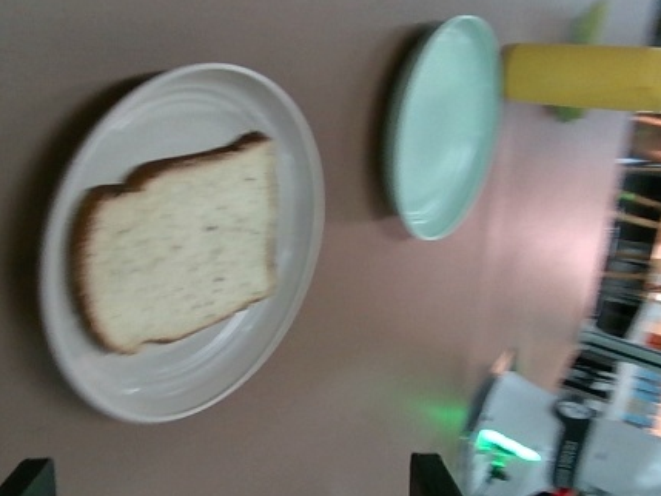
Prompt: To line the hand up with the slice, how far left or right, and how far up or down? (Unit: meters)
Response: Left: 0.044 meters, up: 0.046 meters.

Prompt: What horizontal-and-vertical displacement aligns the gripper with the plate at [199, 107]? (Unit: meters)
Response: Left: 0.031 meters, up: 0.121 meters.

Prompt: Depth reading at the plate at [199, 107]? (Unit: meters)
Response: 0.326 meters.

